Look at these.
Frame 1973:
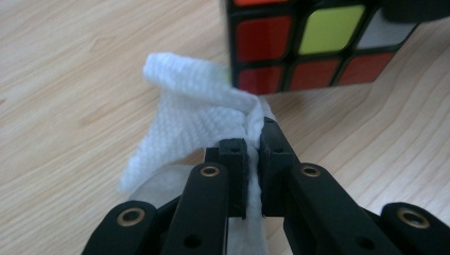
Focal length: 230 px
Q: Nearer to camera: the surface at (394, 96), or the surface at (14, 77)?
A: the surface at (394, 96)
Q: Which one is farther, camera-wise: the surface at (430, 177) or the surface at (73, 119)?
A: the surface at (73, 119)
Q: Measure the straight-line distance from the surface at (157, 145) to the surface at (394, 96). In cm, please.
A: approx. 13.7 centimeters
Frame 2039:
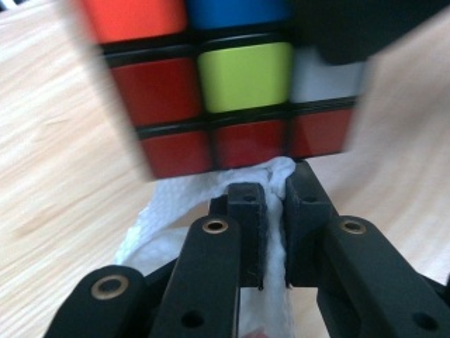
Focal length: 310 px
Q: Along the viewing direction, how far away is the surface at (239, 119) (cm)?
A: approx. 7.1 centimeters
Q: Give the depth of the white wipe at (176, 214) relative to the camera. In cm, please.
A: approx. 12.5 centimeters
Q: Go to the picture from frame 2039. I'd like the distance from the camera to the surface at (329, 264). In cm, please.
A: approx. 7.0 centimeters
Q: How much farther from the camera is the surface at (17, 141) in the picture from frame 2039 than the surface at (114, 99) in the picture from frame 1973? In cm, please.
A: 4.3 centimeters
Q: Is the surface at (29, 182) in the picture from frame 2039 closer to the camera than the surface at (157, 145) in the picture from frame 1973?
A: no
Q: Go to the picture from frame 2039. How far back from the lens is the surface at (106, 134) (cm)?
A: approx. 18.2 centimeters
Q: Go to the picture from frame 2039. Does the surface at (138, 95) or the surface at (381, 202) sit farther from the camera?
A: the surface at (381, 202)
